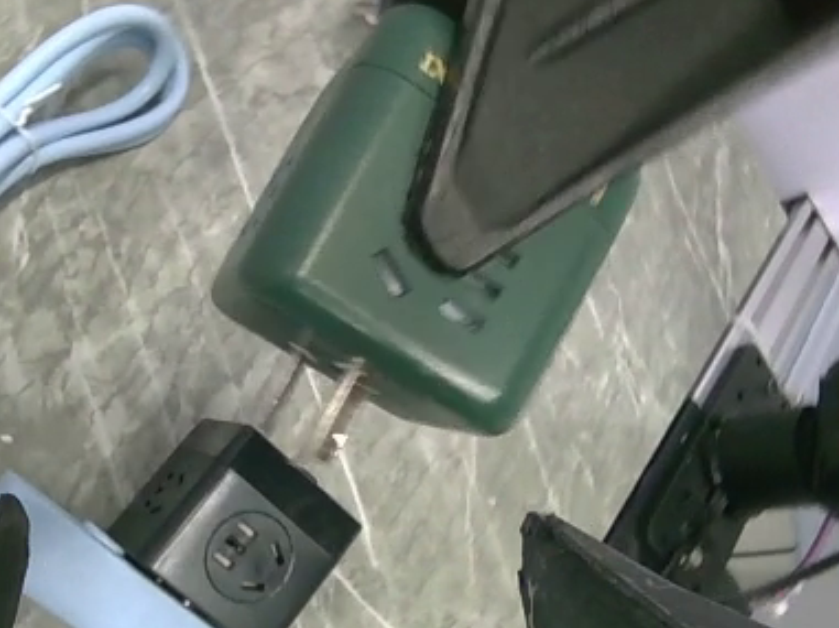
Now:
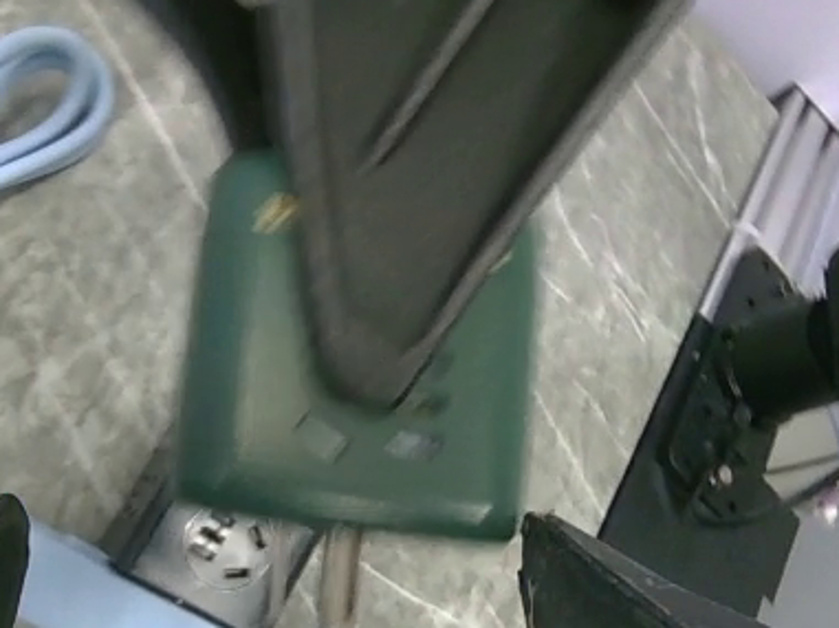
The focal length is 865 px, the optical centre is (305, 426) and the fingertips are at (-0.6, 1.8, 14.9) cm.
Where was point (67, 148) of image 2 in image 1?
[136, 130]
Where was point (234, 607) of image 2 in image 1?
[242, 620]
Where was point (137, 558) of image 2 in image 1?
[156, 554]
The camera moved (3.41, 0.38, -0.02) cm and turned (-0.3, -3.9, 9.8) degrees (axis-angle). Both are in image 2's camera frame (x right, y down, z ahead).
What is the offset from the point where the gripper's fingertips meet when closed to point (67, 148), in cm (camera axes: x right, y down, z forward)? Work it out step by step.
Same point in image 1: (136, 130)
Lens distortion: small
Without the rotation = (136, 130) rotated by (0.3, 3.9, -9.8) degrees = (148, 157)
Shift in x = 148 - 67 = 81 px
Pixels from centre = 148 - 305 = -157 px
Depth = (focal length * move right - pixels from centre * move ahead) / shift = (865 * 3.41 - (-157) * (-0.02)) / 81 = (2949.65 - 3.14) / 81 = 2946.51 / 81 = 36.4 cm
Right of the camera = (x - centre x) * depth / focal length = (67 - 305) * 36.4 / 865 = -10.0 cm
Down from the camera = (y - centre y) * depth / focal length = (148 - 426) * 36.4 / 865 = -11.7 cm
From the fingertips = (right, down, depth) - fingertips = (-10.0, -11.7, 36.4) - (-0.6, 1.8, 14.9) = (-9.4, -13.5, 21.5) cm
Would the fingertips close on that exact spot? no
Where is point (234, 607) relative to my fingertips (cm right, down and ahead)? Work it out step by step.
Same point in image 1: (242, 620)
Lens distortion: small
Without the rotation = (242, 620) rotated by (0.3, 3.9, -9.8) degrees = (334, 618)
Shift in x = 334 - 234 = 100 px
Pixels from centre = 334 - 305 = 29 px
Depth = (focal length * move right - pixels from centre * move ahead) / shift = (865 * 3.41 - 29 * (-0.02)) / 100 = (2949.65 - (-0.58)) / 100 = 2950.23 / 100 = 29.5 cm
Right of the camera = (x - centre x) * depth / focal length = (234 - 305) * 29.5 / 865 = -2.4 cm
Down from the camera = (y - centre y) * depth / focal length = (607 - 426) * 29.5 / 865 = 6.2 cm
From the fingertips = (right, down, depth) - fingertips = (-2.4, 6.2, 29.5) - (-0.6, 1.8, 14.9) = (-1.8, 4.4, 14.6) cm
Would the fingertips close on that exact spot? no
